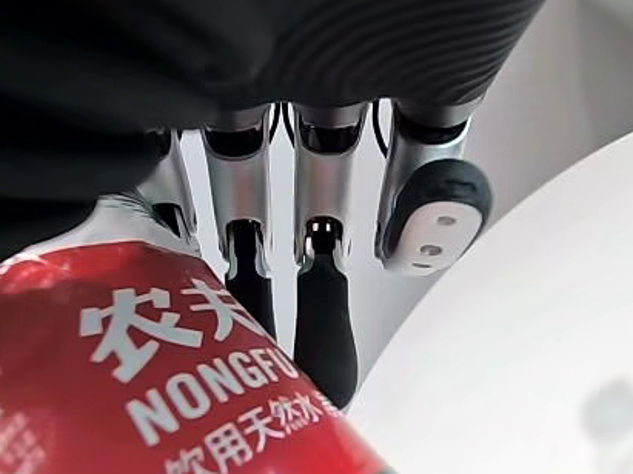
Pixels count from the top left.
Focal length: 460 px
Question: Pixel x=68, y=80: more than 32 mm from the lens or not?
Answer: yes

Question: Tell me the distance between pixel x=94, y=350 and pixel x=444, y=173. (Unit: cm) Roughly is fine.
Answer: approximately 7 cm

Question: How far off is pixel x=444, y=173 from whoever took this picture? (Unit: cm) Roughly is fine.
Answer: approximately 10 cm

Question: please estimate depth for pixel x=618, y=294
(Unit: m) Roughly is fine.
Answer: approximately 0.29 m

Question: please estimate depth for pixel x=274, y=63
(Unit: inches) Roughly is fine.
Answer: approximately 3 in

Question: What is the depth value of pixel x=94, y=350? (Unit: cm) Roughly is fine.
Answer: approximately 7 cm

